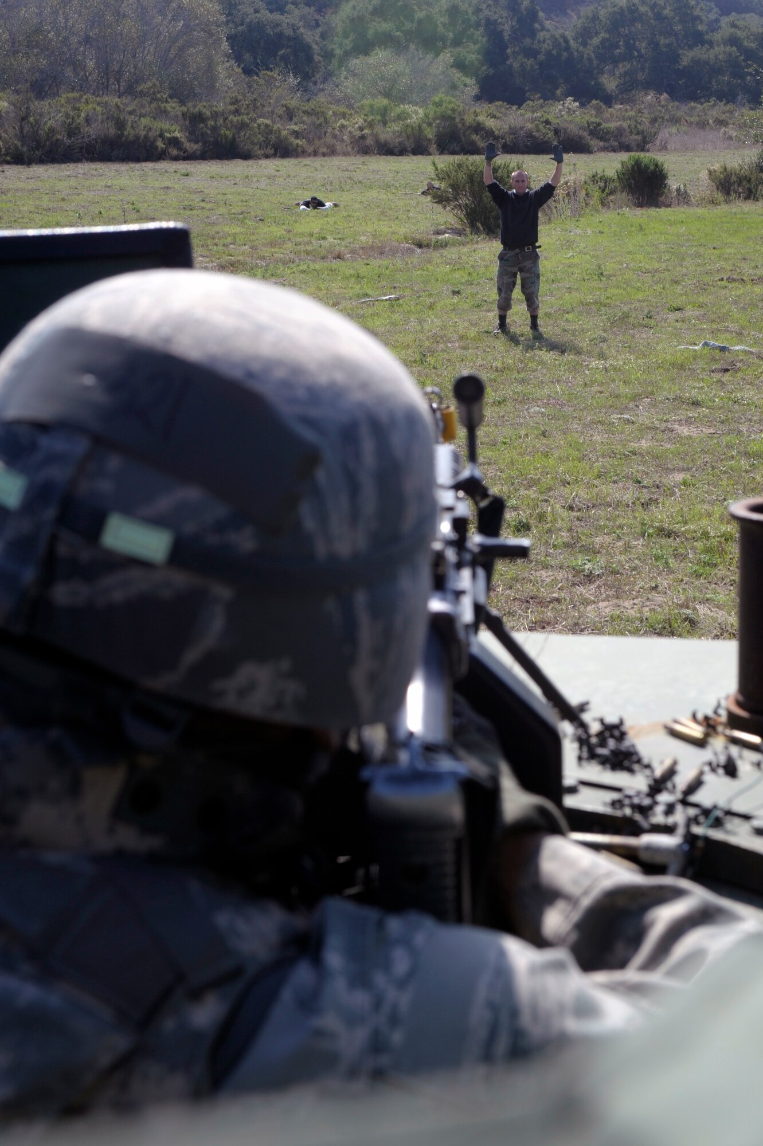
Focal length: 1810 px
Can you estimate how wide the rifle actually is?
Approx. 0.119 m
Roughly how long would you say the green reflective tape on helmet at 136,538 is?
Approx. 0.045 m
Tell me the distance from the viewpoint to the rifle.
Approx. 1.230 m
